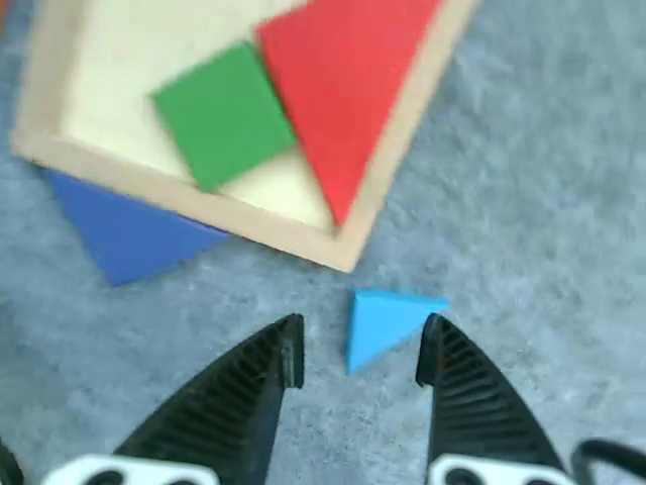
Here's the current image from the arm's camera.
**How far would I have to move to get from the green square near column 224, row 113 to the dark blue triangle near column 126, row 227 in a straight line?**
roughly 5.3 cm

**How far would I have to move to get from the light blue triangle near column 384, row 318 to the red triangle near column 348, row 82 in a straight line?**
roughly 8.2 cm

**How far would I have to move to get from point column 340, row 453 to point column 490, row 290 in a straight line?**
roughly 9.3 cm

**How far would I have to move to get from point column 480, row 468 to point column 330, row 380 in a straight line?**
roughly 11.3 cm

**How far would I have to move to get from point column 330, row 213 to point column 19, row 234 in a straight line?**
roughly 11.5 cm

